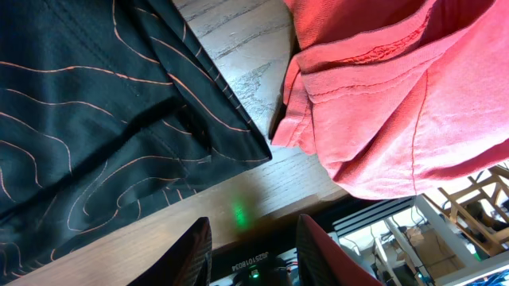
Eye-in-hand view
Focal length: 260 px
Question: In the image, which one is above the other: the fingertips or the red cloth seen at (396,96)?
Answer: the red cloth seen at (396,96)

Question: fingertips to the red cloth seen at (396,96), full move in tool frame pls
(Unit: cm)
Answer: 7.2 cm to the right, 3.8 cm up, 5.5 cm forward

